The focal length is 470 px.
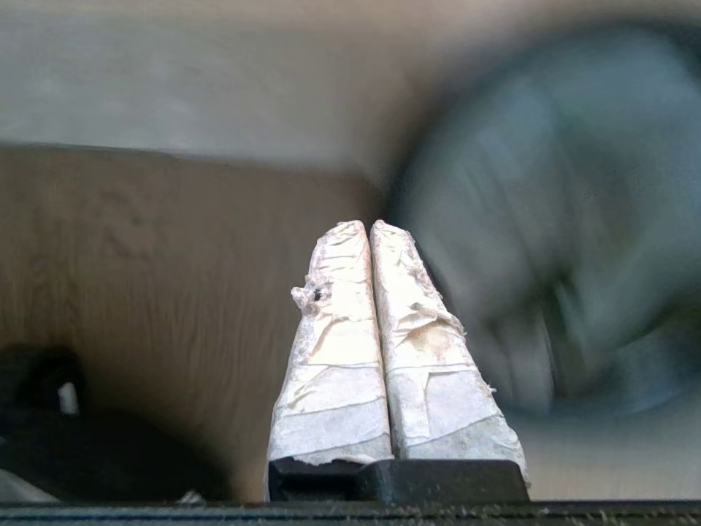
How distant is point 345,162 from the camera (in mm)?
545

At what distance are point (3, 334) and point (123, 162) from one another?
30.3 cm

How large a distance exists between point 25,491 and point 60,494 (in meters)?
0.03

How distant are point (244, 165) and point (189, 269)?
0.488 ft

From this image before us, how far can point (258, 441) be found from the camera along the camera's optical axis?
64.4 cm

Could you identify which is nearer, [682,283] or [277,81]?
[682,283]

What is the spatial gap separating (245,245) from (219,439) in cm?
28.4

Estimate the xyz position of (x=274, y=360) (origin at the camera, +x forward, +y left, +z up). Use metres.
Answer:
(0.612, 0.101, -0.128)

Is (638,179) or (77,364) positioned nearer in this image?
(638,179)

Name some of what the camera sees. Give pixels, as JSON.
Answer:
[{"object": "bag", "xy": [588, 182]}]

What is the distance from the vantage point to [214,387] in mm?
626

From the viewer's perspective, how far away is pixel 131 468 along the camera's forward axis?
44.9 centimetres

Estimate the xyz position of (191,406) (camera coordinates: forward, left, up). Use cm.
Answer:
(63.4, 21.9, -19.8)

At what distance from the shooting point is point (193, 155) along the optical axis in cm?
54.6

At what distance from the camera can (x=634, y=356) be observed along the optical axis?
0.888 ft

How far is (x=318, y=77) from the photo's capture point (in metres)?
0.52

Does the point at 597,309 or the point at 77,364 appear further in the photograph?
the point at 77,364

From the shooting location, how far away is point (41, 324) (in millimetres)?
606
